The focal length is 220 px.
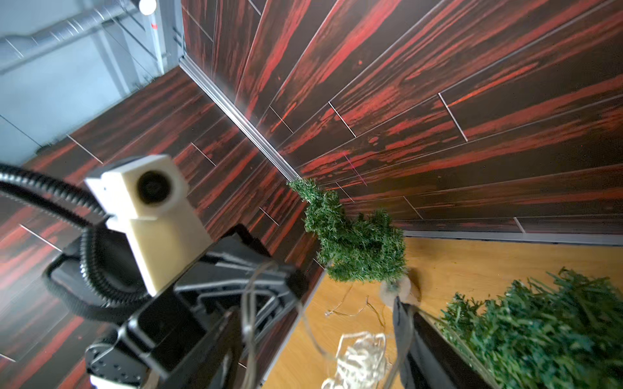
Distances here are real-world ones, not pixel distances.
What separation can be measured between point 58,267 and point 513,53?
550 mm

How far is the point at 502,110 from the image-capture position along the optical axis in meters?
0.358

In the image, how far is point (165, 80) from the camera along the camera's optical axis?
0.815m

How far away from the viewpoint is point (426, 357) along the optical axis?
0.241 feet

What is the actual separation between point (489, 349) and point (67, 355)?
984 millimetres

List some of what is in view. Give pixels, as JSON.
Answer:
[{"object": "white ball", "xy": [360, 360]}]

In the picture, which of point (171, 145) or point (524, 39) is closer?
point (524, 39)

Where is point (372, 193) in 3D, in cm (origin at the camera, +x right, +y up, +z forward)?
(19.6, -0.2, 74.2)

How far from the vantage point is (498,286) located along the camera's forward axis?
468mm

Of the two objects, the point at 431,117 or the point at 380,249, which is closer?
the point at 431,117

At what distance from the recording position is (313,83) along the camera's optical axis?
0.546 meters

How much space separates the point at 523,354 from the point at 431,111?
40.7 cm

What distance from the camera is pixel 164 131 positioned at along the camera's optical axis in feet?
2.589

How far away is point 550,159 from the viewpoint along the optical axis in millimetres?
373

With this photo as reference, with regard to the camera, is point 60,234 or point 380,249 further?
point 60,234

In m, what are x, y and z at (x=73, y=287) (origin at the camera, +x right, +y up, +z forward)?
(-0.188, -0.068, 0.169)

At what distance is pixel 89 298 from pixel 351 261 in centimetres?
40.4

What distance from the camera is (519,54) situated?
300 millimetres
